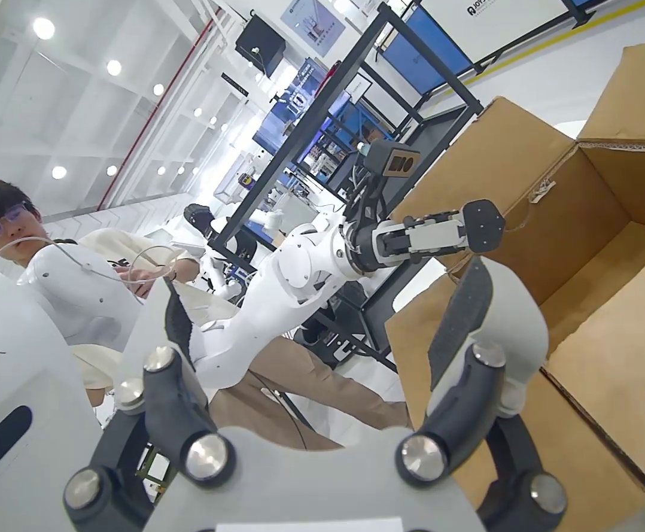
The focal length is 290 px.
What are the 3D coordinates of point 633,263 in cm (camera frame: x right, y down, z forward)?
(39.7, 0.0, 33.6)

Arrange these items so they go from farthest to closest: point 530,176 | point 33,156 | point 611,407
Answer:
1. point 33,156
2. point 530,176
3. point 611,407

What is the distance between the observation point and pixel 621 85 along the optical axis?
0.930 ft

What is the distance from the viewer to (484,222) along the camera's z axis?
23.2cm

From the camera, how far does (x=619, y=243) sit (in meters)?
0.366

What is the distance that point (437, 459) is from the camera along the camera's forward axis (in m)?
0.057

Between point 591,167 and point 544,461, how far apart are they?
0.354 metres

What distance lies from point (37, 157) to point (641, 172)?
5348 mm

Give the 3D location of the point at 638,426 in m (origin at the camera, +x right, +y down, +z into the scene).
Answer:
(0.190, 0.098, 0.159)

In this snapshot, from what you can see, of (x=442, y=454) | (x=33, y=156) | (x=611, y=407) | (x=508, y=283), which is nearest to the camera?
(x=442, y=454)

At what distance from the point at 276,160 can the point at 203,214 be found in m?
1.088

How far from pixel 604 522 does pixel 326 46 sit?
393.6 centimetres

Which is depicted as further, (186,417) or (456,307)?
(456,307)

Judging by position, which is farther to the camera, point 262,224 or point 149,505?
point 262,224

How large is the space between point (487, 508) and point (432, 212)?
39.3cm

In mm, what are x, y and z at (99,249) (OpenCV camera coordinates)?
(-652, -41, 843)

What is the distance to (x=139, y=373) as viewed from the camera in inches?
3.24

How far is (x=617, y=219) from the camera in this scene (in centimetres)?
36.5

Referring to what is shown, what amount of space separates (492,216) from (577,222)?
0.249 meters

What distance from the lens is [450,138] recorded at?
754 millimetres

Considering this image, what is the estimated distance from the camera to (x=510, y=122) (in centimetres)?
36.9

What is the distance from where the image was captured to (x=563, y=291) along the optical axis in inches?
15.71

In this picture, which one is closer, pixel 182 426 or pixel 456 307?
pixel 182 426
